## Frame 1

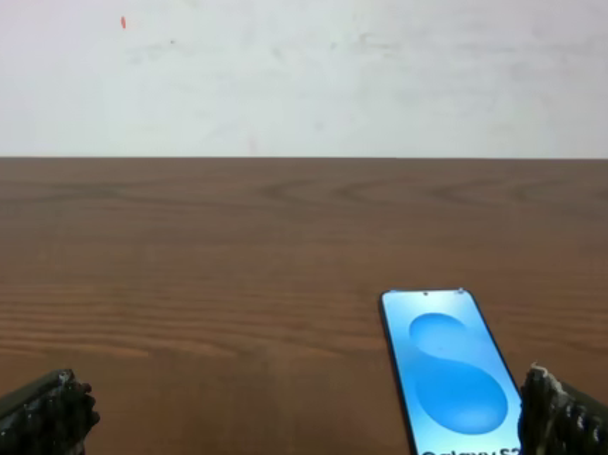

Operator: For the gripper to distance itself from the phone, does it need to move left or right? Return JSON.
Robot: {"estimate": "left"}
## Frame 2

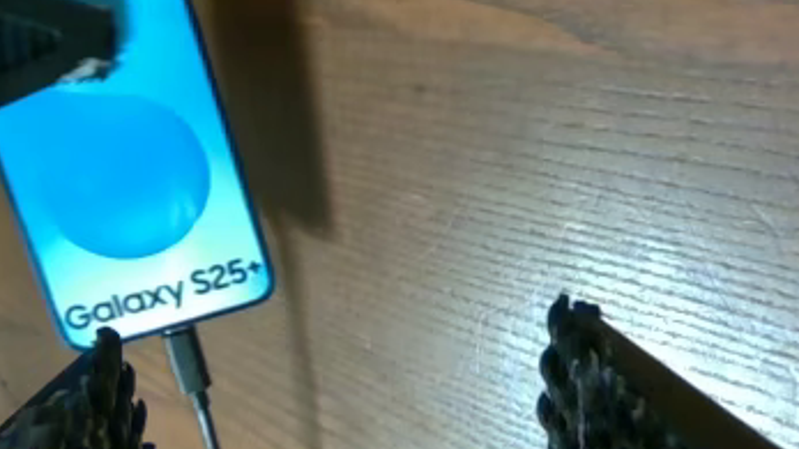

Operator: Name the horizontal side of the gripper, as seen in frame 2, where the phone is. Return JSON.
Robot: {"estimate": "left"}
